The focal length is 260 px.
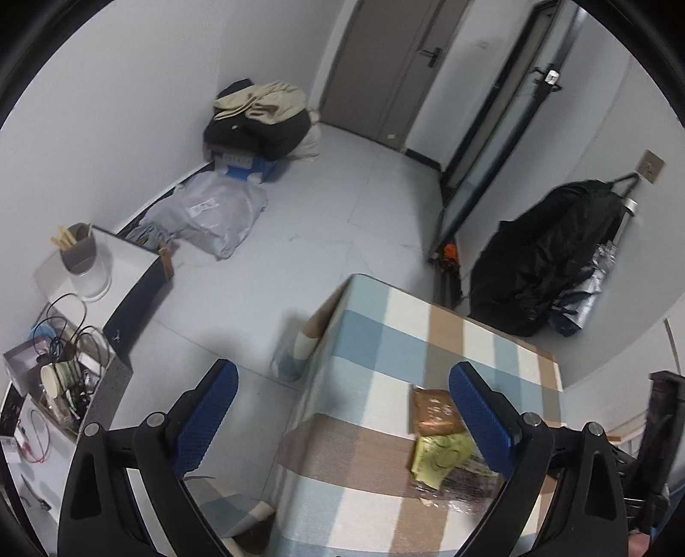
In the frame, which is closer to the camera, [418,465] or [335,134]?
[418,465]

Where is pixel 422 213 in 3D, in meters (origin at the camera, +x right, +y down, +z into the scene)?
(0.476, -0.462, 1.456)

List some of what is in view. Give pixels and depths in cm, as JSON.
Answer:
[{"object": "yellow-green packet", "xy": [436, 461], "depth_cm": 22.0}, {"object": "checked bench", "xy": [428, 343], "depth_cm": 31.8}]

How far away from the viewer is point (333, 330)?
12.29 inches

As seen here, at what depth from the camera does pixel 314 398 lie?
25.4 centimetres

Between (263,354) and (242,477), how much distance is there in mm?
332

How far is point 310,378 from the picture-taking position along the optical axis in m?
0.36

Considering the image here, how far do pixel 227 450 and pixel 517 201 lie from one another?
1186 mm

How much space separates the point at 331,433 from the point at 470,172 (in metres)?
1.56

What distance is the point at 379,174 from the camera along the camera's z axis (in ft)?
5.34

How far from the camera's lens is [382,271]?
3.388 ft

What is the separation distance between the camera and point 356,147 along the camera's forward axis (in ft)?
6.09

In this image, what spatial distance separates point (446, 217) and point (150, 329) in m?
1.41

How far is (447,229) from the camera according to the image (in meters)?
1.02

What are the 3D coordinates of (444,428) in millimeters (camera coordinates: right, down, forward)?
(109, 143, 236)

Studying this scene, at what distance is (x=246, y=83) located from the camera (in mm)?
890

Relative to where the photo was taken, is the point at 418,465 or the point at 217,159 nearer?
the point at 418,465

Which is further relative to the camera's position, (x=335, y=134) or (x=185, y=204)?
(x=335, y=134)
